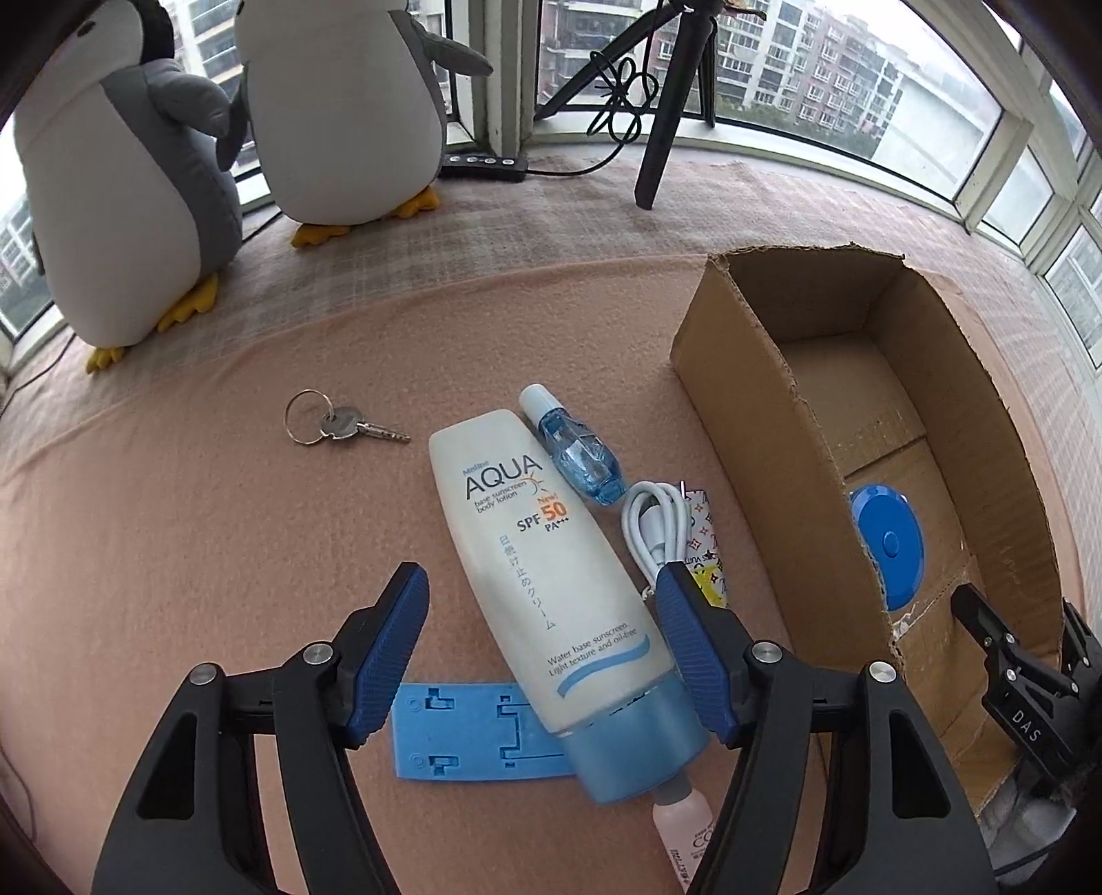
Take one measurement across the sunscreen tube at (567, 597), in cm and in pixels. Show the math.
Actual size ≈ 4.5 cm
Edges: (494, 638), (622, 567)
Size in pixels = √((622 − 494)² + (638 − 567)²) = 146 px
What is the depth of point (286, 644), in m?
0.13
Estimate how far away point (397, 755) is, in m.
0.11
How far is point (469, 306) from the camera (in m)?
0.20
